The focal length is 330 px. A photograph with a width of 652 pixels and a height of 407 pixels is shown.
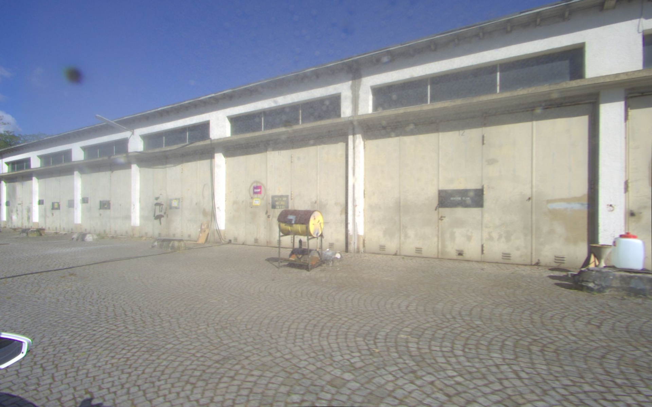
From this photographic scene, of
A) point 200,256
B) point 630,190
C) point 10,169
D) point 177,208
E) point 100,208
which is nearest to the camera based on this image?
point 630,190

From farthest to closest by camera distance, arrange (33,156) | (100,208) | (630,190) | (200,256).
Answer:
1. (33,156)
2. (100,208)
3. (200,256)
4. (630,190)

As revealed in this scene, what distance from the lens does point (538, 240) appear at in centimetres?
775

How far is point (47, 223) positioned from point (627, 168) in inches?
1137

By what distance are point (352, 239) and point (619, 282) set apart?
6199 millimetres

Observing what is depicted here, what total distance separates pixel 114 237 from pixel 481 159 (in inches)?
617

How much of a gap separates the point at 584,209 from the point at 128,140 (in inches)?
741

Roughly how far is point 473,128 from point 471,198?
1.72 m

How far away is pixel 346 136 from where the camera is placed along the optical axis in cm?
1037

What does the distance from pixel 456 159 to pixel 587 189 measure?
2.83 m

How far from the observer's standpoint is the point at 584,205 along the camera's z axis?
730 centimetres

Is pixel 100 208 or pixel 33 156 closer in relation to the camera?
pixel 100 208

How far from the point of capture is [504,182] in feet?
26.7

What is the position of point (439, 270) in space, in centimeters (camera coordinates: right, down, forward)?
(252, 131, 744)

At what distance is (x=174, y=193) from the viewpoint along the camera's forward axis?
586 inches

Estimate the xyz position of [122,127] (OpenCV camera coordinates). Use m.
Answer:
(-9.66, -3.74, 15.81)

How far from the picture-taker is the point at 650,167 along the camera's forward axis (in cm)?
675

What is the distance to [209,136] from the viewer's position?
13830 mm

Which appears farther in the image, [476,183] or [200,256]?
[200,256]

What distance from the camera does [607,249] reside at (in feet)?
21.0

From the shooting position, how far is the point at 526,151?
7.89m

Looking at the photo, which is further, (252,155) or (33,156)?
(33,156)

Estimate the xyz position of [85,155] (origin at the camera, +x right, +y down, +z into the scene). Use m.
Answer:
(-13.99, -3.02, 19.36)
